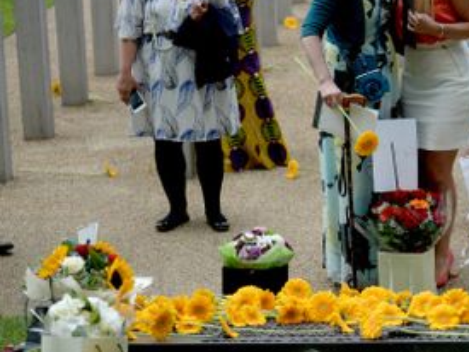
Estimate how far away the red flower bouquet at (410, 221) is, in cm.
1454.4
